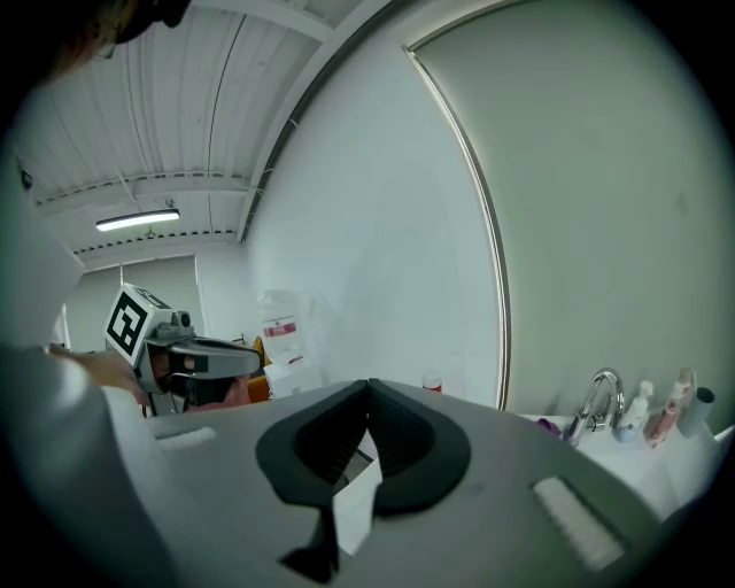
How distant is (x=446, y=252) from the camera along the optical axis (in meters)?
0.49

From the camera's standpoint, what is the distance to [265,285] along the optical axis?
80.31 inches

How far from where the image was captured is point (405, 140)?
507 millimetres

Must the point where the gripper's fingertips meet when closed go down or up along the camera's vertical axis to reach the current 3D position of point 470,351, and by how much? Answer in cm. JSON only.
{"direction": "down", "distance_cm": 12.5}

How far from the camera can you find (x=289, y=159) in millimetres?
1219

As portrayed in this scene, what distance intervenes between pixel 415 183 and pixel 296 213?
97.1 centimetres

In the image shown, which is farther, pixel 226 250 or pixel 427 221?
pixel 226 250

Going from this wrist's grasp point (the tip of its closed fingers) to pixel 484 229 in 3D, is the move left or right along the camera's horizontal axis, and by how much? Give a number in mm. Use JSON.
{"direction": "right", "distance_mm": 320}

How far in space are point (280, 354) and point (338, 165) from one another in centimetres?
111.9

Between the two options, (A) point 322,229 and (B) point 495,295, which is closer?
(B) point 495,295

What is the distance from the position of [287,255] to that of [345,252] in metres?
0.80

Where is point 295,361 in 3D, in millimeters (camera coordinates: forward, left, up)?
(999, 452, -431)

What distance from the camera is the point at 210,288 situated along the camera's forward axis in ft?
8.96

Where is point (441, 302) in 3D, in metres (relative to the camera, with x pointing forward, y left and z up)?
(0.517, -0.230, -0.032)

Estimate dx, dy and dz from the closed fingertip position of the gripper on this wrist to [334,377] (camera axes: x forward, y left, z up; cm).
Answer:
(96.9, 21.4, -51.1)

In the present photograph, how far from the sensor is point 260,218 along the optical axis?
204.7cm

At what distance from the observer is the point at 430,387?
0.45m

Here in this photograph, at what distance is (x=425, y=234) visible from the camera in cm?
52.6

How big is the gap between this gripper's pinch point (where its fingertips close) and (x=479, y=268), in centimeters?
45.8

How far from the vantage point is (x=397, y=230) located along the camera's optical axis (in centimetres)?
59.8

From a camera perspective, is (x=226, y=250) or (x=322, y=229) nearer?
(x=322, y=229)

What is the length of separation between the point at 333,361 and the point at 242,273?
128.63 inches

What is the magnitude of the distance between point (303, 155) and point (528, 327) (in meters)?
1.61

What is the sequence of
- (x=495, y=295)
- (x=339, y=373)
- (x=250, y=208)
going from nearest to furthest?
1. (x=495, y=295)
2. (x=339, y=373)
3. (x=250, y=208)

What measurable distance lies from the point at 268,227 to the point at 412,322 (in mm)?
1933

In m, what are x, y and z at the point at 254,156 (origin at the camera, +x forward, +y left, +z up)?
(1.413, 1.249, 1.495)

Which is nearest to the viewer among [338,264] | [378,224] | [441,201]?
[441,201]
